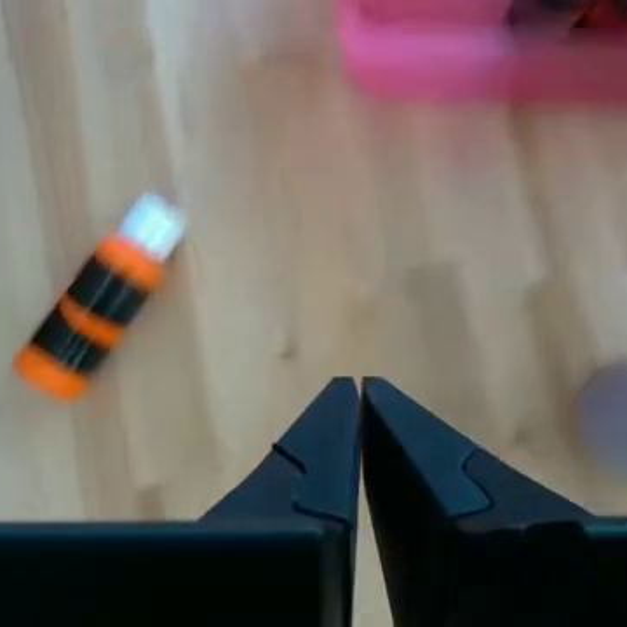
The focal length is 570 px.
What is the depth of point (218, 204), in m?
0.293
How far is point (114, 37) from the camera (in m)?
0.306
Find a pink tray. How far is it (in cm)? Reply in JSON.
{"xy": [429, 49], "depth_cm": 24.1}
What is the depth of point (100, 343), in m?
0.256
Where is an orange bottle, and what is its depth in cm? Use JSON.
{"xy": [80, 331], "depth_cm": 25.2}
